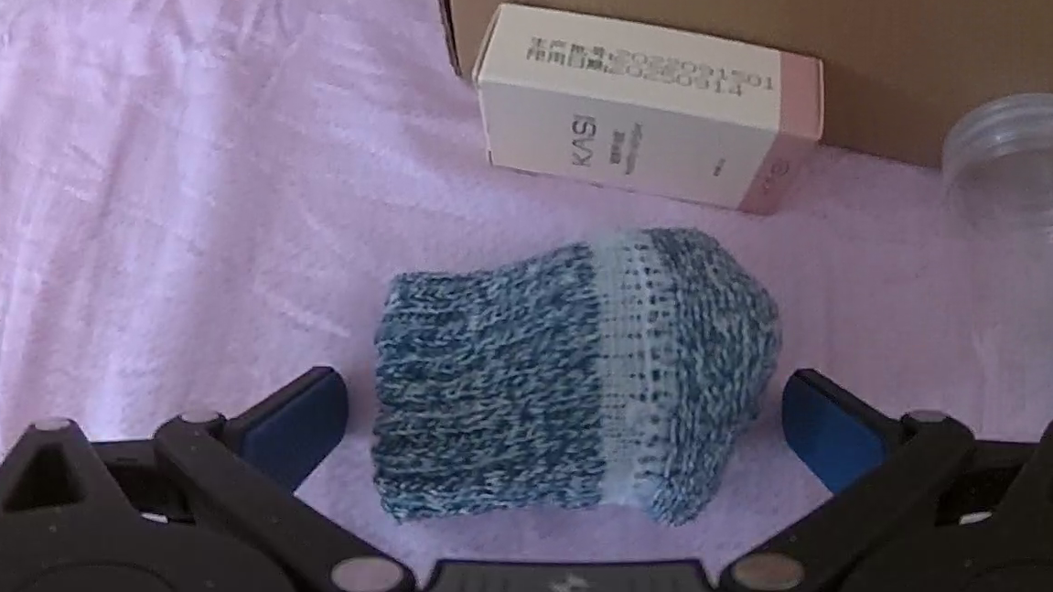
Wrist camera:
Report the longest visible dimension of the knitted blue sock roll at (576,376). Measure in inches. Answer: 3.0 in
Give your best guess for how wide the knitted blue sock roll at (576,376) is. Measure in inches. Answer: 2.1 in
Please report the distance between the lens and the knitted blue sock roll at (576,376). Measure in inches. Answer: 4.7 in
